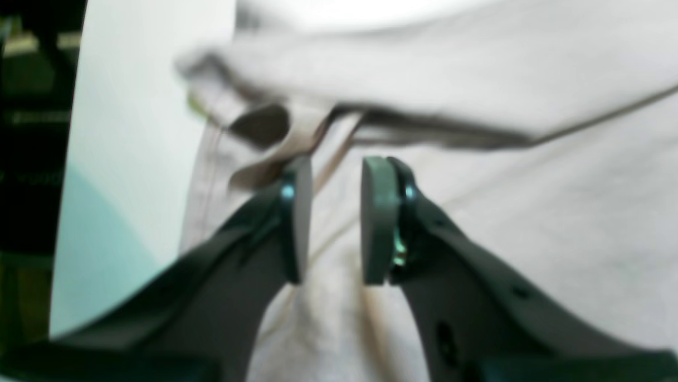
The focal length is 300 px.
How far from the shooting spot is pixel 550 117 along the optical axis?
7.17 inches

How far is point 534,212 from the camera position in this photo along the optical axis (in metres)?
0.175

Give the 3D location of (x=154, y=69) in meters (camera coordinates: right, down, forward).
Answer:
(-0.137, -0.090, 0.225)

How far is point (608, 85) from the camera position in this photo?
0.179m

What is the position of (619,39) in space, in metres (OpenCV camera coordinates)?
(0.172, -0.093, 0.182)

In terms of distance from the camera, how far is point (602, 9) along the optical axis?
0.186 m

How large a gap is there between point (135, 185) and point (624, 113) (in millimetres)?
319

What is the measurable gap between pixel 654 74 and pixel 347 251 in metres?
0.212

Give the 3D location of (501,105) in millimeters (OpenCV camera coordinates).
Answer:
(101, -53, 187)

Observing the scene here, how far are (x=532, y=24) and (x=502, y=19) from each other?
1.8cm

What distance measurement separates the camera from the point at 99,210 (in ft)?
0.706

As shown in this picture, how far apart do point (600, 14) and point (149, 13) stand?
0.313 m

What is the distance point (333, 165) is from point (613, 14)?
0.198 m

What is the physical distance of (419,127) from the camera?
19.2 centimetres

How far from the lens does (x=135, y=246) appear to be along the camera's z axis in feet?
0.682

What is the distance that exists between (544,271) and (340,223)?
0.397 feet

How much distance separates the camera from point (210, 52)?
22.0 centimetres

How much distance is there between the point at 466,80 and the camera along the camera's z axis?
19.3 centimetres
